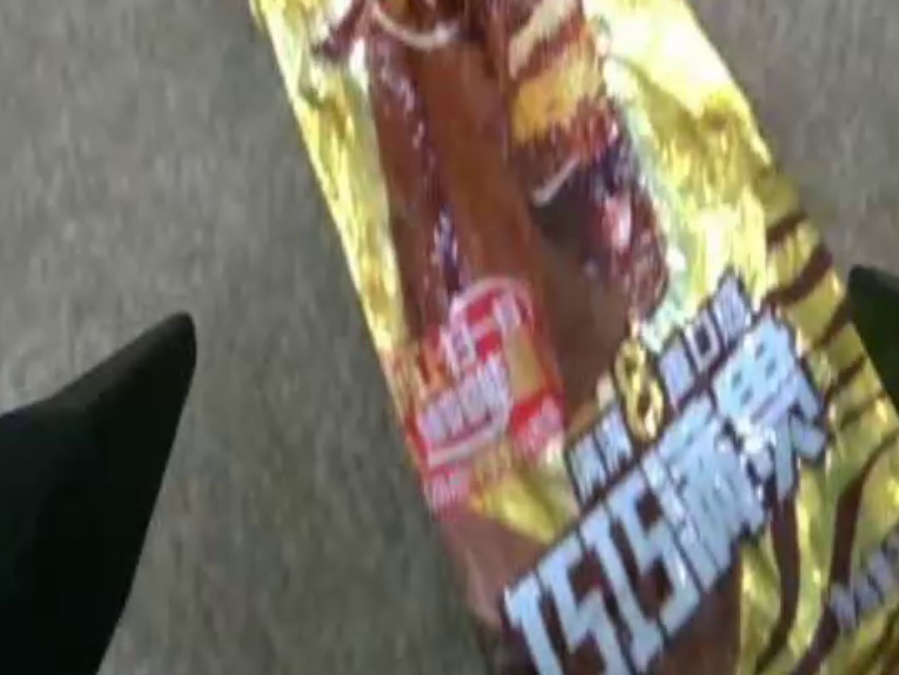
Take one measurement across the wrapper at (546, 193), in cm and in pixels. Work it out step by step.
Real size ≈ 6.7 cm
Edge pixels: (352, 268), (753, 115)
Size in pixels = √((753 − 352)² + (268 − 115)²) = 429 px
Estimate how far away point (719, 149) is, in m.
0.13
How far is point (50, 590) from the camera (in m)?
0.08
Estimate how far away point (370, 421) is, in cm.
13.0
